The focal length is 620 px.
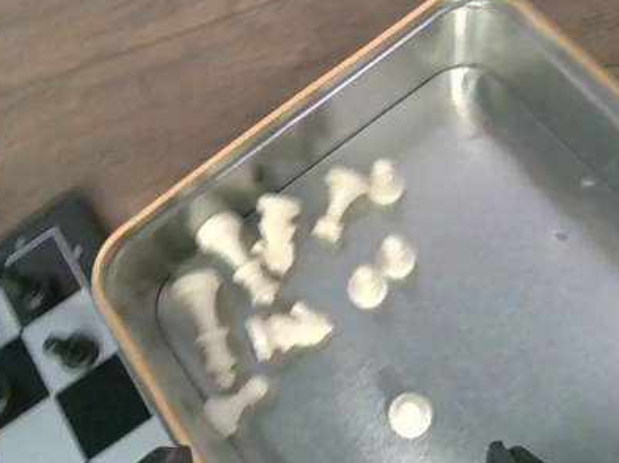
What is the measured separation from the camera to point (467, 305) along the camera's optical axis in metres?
0.24

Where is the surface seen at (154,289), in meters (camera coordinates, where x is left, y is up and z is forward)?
(0.064, -0.024, 0.255)

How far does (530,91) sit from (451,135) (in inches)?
1.41

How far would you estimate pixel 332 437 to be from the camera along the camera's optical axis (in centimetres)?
22.9

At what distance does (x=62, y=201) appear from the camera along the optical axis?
27.4 cm

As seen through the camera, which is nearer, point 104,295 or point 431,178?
point 104,295

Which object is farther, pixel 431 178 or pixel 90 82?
pixel 90 82

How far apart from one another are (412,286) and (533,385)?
0.193ft

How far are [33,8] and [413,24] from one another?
0.725 ft

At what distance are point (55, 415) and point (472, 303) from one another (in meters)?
0.17

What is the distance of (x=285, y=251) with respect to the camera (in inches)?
9.81

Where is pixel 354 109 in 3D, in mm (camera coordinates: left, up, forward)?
(-18, 50, 252)

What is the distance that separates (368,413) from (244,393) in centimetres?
4.8

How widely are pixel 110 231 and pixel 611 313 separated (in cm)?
21.4

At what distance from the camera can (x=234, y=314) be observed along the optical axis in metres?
0.25

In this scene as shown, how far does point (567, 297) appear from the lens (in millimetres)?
231

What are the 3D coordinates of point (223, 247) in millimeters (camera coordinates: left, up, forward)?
(34, -7, 248)

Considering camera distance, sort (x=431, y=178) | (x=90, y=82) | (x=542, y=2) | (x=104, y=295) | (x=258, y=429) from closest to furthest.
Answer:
(x=104, y=295)
(x=258, y=429)
(x=431, y=178)
(x=542, y=2)
(x=90, y=82)

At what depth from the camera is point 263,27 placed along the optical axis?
30.5cm

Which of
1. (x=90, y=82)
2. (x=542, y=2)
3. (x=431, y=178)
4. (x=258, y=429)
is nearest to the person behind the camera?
(x=258, y=429)

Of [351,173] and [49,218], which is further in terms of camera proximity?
[49,218]

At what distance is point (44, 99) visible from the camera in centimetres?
31.5

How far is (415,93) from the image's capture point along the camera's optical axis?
0.890ft
